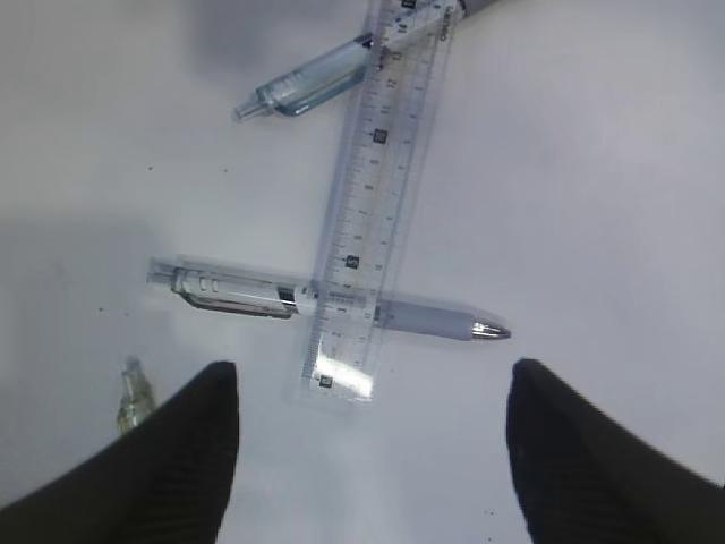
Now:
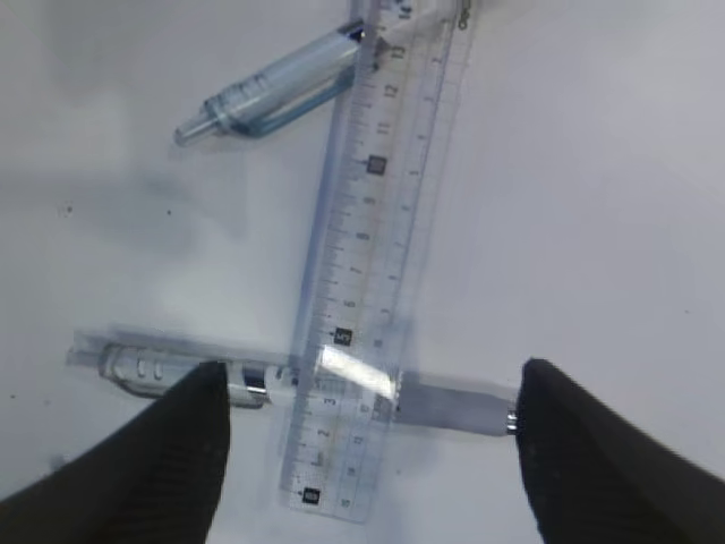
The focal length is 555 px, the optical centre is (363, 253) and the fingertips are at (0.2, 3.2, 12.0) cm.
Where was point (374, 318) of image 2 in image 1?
[376, 248]
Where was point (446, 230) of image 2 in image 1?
[431, 187]
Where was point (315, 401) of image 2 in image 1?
[331, 310]
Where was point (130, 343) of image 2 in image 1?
[192, 268]
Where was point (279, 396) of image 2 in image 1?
[304, 307]
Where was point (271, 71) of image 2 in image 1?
[306, 68]
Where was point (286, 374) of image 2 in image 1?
[309, 291]
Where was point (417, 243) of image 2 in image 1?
[409, 193]
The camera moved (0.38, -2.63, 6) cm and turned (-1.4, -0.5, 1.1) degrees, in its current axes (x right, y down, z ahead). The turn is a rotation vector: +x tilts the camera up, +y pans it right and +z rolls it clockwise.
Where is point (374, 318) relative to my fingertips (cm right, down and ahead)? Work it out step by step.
Same point in image 1: (376, 248)
Lens distortion: small
With the camera's turn undone = (376, 248) rotated by (1.4, 0.5, -1.1) degrees = (381, 234)
Shift in y = 234 - 318 = -84 px
Pixels from centre = 234 - 253 = -19 px
Depth = (focal length * move down - pixels from centre * move ahead) / shift = (555 * (-2.63) - (-19) * 6) / (-84) = (-1459.65 - (-114)) / (-84) = -1345.65 / (-84) = 16.0 cm
Right of the camera = (x - centre x) * depth / focal length = (374 - 363) * 16.0 / 555 = 0.3 cm
Down from the camera = (y - centre y) * depth / focal length = (318 - 253) * 16.0 / 555 = 1.9 cm
Offset = (right, down, depth) - fingertips = (0.3, 1.9, 16.0) - (0.2, 3.2, 12.0) = (0.1, -1.3, 4.0) cm
If I closed now, would that point be between the fingertips? no
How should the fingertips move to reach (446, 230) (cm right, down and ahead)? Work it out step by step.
Same point in image 1: (431, 187)
Lens distortion: small
With the camera's turn undone = (431, 187) rotated by (1.4, 0.5, -1.1) degrees = (435, 172)
Shift in y = 172 - 230 = -58 px
Pixels from centre = 172 - 253 = -81 px
Depth = (focal length * move down - pixels from centre * move ahead) / shift = (555 * (-2.63) - (-81) * 6) / (-58) = (-1459.65 - (-486)) / (-58) = -973.65 / (-58) = 16.8 cm
Right of the camera = (x - centre x) * depth / focal length = (446 - 363) * 16.8 / 555 = 2.5 cm
Down from the camera = (y - centre y) * depth / focal length = (230 - 253) * 16.8 / 555 = -0.7 cm
Offset = (right, down, depth) - fingertips = (2.5, -0.7, 16.8) - (0.2, 3.2, 12.0) = (2.3, -3.9, 4.8) cm
If I closed now, would that point be between the fingertips? no
